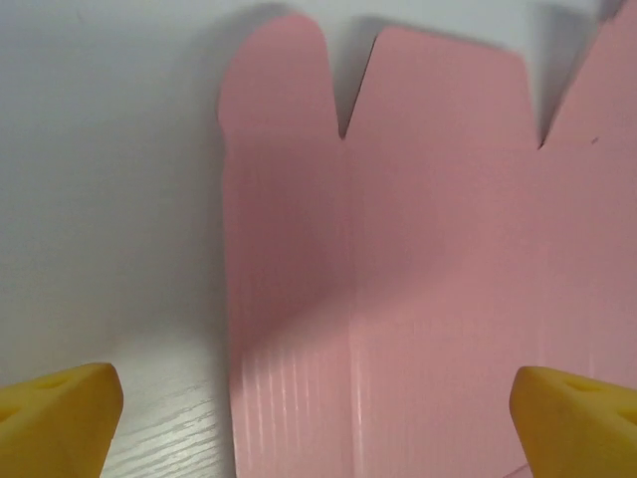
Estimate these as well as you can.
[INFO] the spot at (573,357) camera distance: 20.6 centimeters
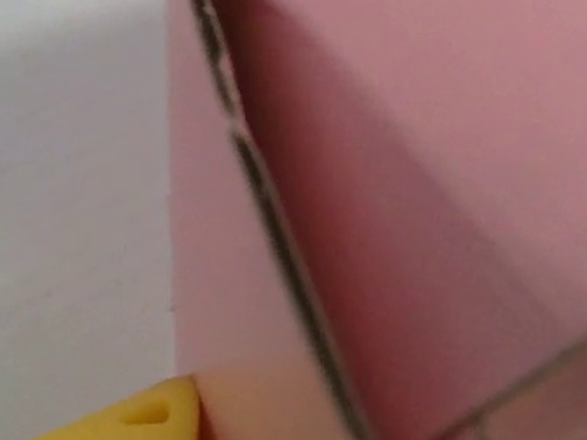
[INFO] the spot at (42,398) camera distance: 12.5 centimeters
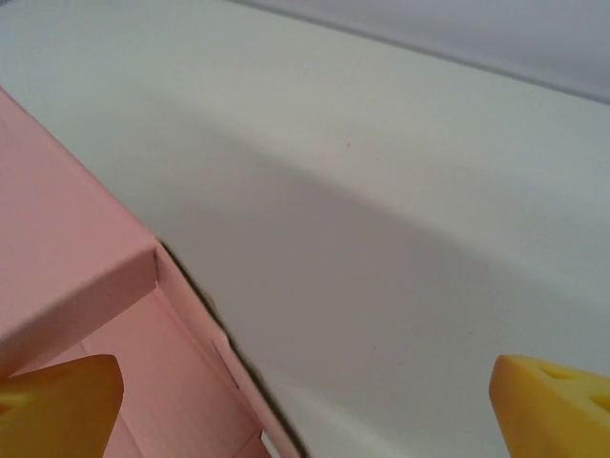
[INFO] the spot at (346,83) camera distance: 40.5 centimeters
